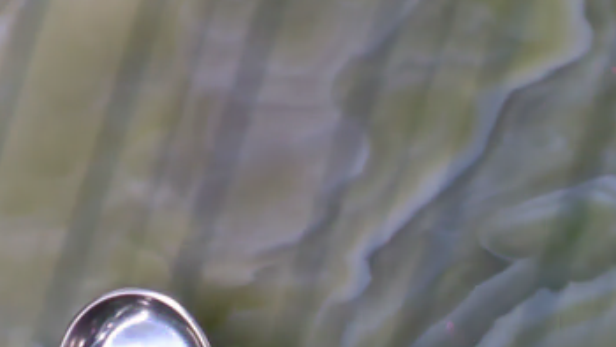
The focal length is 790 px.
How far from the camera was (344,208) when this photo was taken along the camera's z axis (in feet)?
0.921

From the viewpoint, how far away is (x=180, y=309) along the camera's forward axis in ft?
0.848

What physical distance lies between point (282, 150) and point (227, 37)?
4.4cm

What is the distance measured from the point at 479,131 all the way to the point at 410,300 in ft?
0.208

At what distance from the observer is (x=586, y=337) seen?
289mm

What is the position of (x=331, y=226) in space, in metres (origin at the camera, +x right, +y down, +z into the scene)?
(0.008, 0.018, 0.281)

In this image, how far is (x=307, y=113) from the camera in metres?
0.278

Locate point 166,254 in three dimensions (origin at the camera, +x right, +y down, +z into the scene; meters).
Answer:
(-0.050, 0.029, 0.277)

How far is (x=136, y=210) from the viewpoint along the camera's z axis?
276mm

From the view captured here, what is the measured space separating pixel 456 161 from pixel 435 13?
5.2cm

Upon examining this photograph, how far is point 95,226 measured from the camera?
10.82 inches

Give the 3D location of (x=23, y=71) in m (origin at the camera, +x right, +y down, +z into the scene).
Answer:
(-0.100, -0.036, 0.270)

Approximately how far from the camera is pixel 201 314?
0.279 metres

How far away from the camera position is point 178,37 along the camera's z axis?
10.78 inches

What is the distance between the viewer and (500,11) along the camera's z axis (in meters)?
0.281

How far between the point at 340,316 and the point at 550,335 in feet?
0.237

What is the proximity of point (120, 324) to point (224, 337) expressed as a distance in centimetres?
3.7

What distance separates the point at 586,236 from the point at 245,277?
11.9 cm
